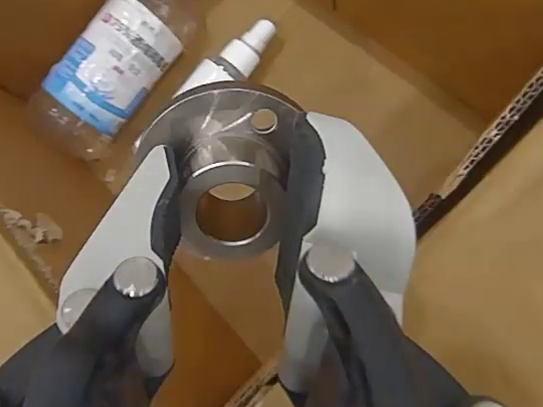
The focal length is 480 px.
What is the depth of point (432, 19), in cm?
26.5
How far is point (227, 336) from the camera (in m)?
0.321
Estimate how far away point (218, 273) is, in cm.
34.9
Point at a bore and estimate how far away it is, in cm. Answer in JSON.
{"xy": [225, 125], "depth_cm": 12.6}
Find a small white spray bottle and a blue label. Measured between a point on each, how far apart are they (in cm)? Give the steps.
Small white spray bottle: pixel (245, 43), depth ≈ 35.2 cm
Blue label: pixel (125, 51), depth ≈ 34.0 cm
Difference in the image plane ≈ 8.6 cm
Depth difference = 35.2 − 34.0 = 1.2 cm
Distance = √(difference in the image plane² + depth difference²) = √(8.6² + 1.2²) = 8.7 cm
